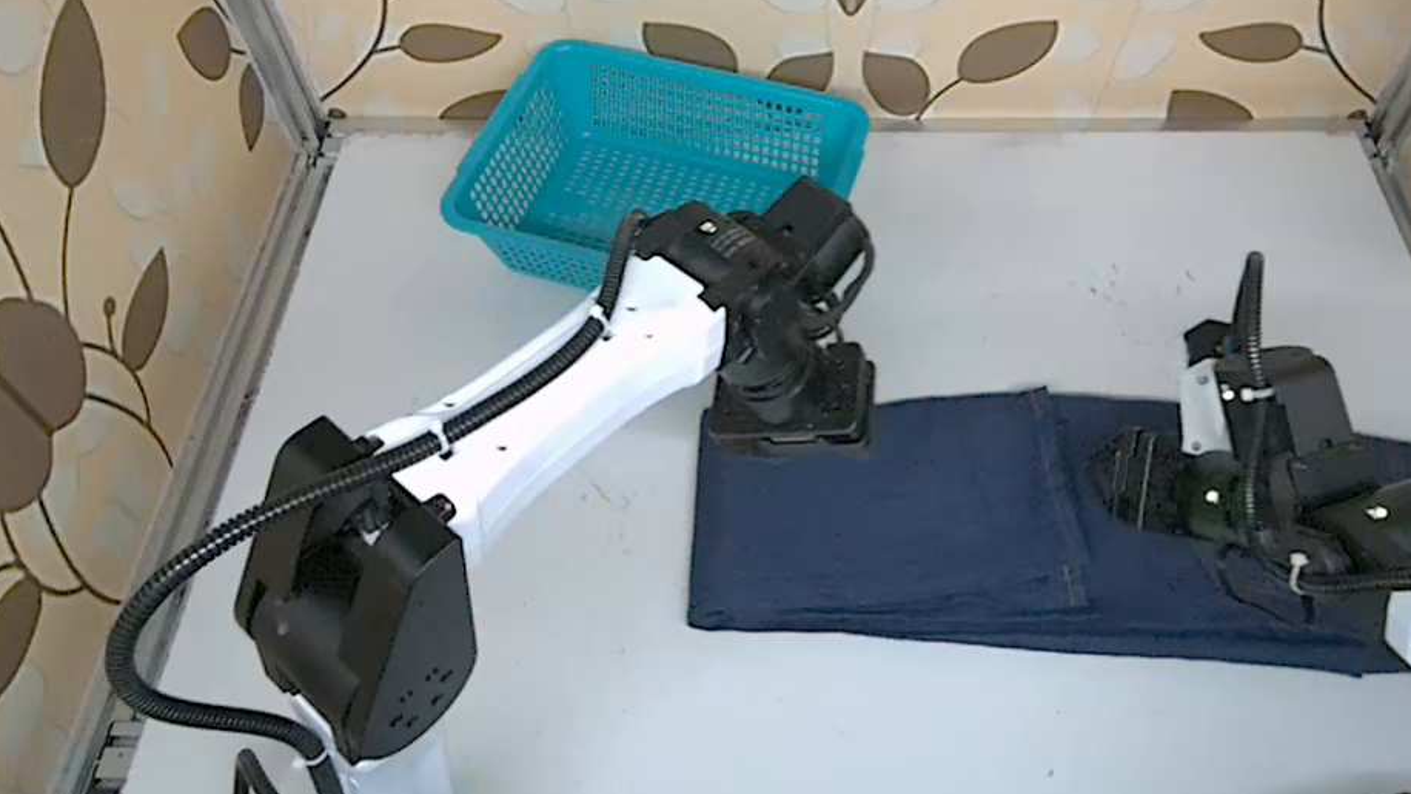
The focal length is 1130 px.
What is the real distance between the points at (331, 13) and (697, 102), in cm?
38.4
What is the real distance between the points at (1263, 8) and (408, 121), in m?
0.91
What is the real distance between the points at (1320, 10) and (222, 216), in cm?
110.9
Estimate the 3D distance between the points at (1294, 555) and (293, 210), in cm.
103.0
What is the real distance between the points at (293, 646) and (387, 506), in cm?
7.1
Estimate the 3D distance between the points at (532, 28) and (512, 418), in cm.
74.0
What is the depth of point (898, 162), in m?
1.24
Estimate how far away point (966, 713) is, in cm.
85.8
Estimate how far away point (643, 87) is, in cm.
115.5
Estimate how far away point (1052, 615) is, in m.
0.88
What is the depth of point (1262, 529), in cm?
63.9
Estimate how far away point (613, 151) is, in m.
1.21
